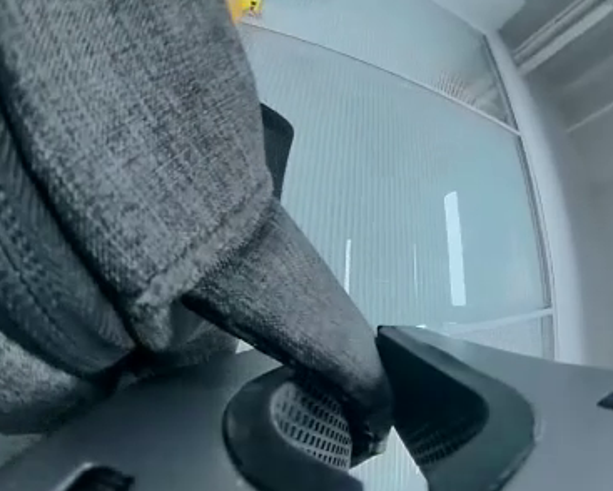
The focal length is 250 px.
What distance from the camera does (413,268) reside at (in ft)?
2.580

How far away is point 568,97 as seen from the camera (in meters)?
1.242

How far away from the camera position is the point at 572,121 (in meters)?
1.273

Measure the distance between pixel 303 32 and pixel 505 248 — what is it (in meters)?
1.290

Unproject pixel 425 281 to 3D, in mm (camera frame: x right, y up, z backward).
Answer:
(390, -132, -788)

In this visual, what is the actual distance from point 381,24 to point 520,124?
1.066 metres

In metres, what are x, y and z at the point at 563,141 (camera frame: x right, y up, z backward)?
(2.052, 0.789, -1.244)

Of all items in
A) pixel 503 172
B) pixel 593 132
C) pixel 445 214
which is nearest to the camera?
pixel 445 214

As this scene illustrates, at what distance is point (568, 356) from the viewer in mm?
874

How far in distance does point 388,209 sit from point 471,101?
910 millimetres

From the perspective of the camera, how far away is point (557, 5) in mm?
839

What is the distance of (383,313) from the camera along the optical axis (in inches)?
29.22

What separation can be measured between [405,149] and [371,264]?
465 mm

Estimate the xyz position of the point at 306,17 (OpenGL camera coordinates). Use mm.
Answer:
(-56, 968, -835)

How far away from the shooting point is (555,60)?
1.189m

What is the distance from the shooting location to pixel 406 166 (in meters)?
0.839

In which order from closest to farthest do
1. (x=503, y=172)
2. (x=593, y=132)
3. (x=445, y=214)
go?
(x=445, y=214), (x=503, y=172), (x=593, y=132)

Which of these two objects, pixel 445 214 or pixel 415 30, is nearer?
pixel 445 214

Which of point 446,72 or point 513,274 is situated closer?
point 513,274

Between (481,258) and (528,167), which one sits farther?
(528,167)

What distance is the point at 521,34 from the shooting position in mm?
1234

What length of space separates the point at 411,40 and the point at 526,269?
134.4 centimetres

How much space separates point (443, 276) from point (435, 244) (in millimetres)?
119
